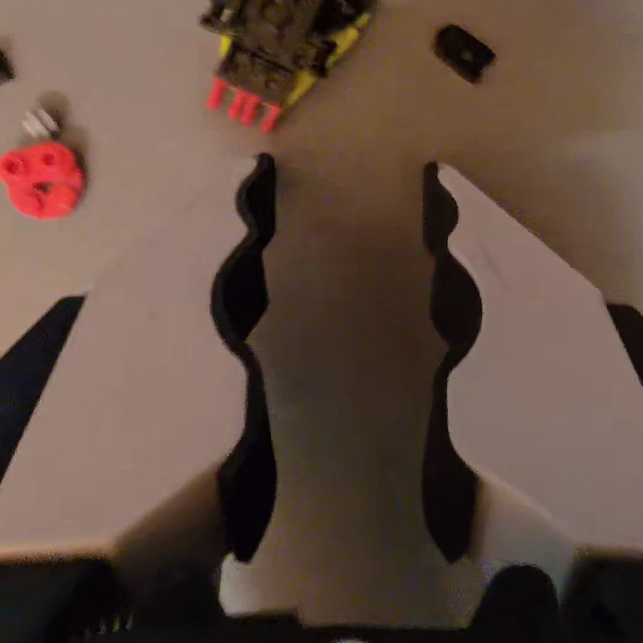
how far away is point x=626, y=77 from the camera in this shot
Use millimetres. 151 mm.
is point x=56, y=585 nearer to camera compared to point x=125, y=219 Yes.
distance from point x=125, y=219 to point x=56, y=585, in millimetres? 103 mm.
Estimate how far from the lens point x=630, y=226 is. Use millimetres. 154 mm.
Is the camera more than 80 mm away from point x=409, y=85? Yes.
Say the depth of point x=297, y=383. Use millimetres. 158 mm.
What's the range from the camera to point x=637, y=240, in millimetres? 155 mm.
